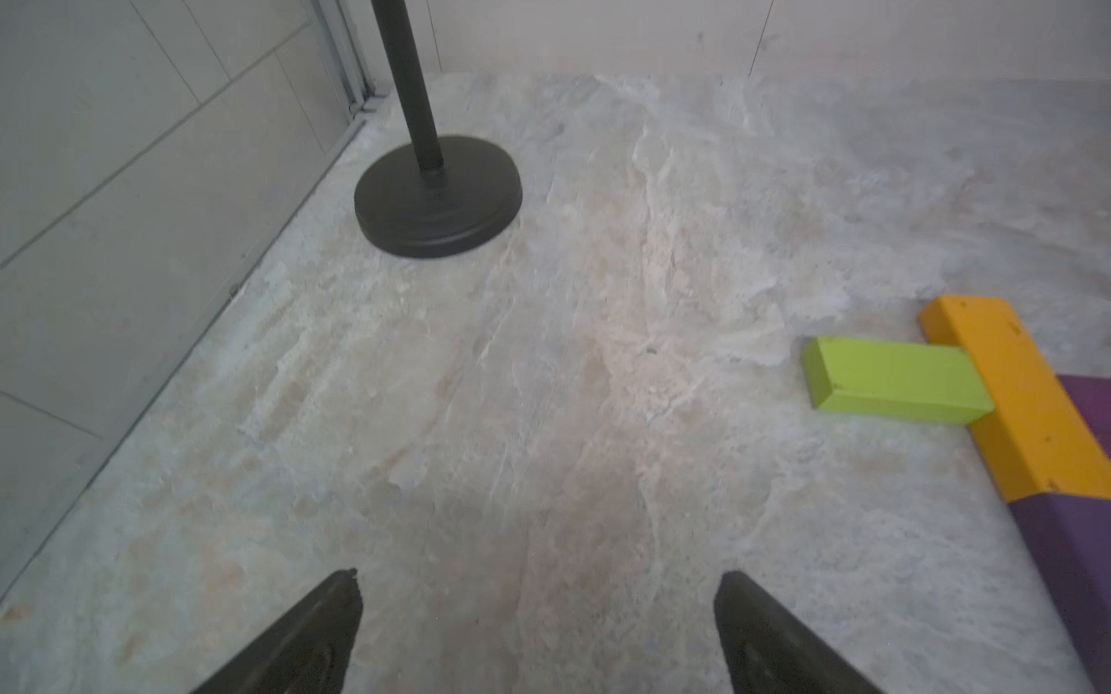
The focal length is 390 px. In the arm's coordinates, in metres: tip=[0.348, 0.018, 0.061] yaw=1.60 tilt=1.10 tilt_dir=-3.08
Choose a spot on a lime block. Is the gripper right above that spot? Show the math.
Lime block: at (890, 382)
Going straight down, the gripper lands at: (549, 609)
Error right in the image: about 0.141 m
Error up in the image: about 0.071 m
Image right, in the arm's axes = (cos(yaw), sin(yaw)) = (cos(1.60), sin(1.60)) = (-0.029, 1.000)
Image up, in the arm's axes = (-sin(yaw), cos(yaw)) = (-1.000, -0.029)
Move = error right * image right + error up * image up = 0.141 * (-0.029, 1.000) + 0.071 * (-1.000, -0.029) = (-0.075, 0.139) m
New position = tip + move = (0.348, 0.018) + (-0.075, 0.139) = (0.273, 0.157) m
Length of the move = sqrt((-0.075)^2 + 0.139^2) = 0.158 m
Lined up (within 0.02 m)? 0.158 >= 0.02, so no
